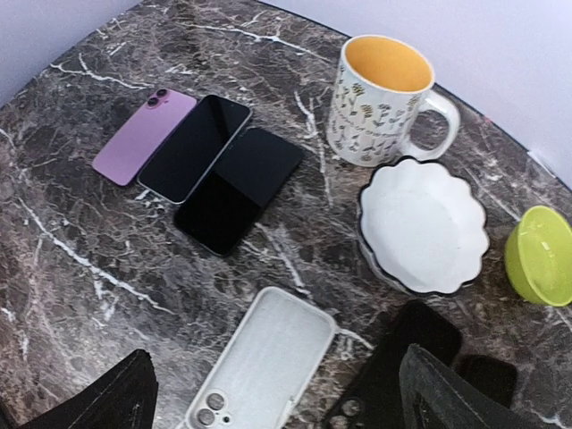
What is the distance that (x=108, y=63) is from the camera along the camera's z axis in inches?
16.35

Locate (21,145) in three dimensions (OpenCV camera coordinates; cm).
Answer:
(-39.2, -10.8, 34.8)

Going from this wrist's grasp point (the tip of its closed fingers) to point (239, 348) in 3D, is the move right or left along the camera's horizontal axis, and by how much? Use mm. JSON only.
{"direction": "left", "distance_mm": 34}

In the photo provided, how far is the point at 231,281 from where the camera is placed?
0.276m

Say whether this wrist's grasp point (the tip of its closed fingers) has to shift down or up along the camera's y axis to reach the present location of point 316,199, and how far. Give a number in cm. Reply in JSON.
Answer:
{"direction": "up", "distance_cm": 6.8}

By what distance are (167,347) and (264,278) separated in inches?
4.40

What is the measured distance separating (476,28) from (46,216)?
61.8 cm

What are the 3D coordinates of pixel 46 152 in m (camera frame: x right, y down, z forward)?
(-0.324, -0.089, 0.340)

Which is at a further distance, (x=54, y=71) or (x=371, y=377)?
(x=54, y=71)

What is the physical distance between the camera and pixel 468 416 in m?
0.053

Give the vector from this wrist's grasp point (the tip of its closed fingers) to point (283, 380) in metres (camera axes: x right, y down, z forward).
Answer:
(0.005, 0.089, 0.143)

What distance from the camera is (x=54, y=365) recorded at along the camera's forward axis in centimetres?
23.1

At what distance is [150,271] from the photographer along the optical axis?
27.8 centimetres

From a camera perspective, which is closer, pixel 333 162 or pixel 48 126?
pixel 333 162

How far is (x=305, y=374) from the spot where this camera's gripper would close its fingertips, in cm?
17.0

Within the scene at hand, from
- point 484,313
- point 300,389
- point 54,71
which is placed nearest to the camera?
point 300,389

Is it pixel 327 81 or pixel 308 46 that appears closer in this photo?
pixel 327 81

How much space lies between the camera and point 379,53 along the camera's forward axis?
262 mm

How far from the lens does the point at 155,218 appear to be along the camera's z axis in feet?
0.988

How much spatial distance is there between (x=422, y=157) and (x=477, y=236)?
0.098m

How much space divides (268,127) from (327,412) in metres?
0.306

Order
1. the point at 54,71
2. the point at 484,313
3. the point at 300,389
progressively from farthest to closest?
the point at 54,71 → the point at 484,313 → the point at 300,389

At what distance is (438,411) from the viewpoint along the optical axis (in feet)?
0.227

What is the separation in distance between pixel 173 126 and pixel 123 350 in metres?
0.254

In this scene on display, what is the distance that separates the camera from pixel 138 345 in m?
0.248

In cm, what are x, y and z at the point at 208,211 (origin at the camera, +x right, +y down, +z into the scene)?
(-6.8, -0.4, 29.7)

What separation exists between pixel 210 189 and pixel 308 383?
0.209 meters
